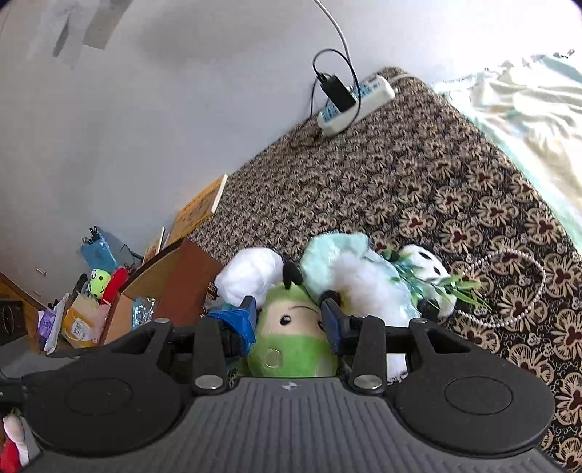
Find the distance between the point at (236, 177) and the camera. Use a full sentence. Relative to the camera, the point at (236, 177) sits at a depth of 30.7 inches.
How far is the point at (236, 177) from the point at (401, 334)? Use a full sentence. The distance separating the point at (236, 177) and the point at (401, 334) is roughly 29.7 inches.
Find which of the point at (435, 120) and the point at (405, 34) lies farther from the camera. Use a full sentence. Between the point at (435, 120) and the point at (405, 34), the greater distance from the camera belongs to the point at (405, 34).
